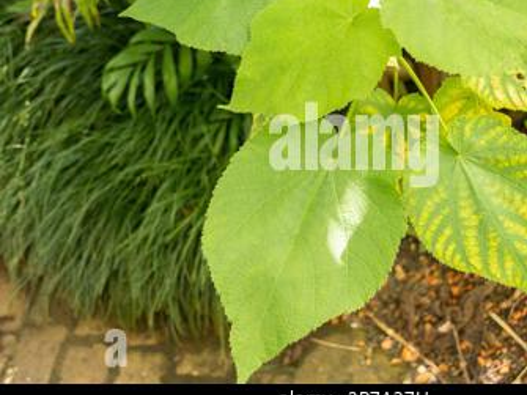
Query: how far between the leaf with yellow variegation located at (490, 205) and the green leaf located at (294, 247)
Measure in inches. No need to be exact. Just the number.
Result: 6
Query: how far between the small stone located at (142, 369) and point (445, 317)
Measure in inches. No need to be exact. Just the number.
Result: 15
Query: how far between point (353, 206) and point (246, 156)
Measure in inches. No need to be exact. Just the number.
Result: 3
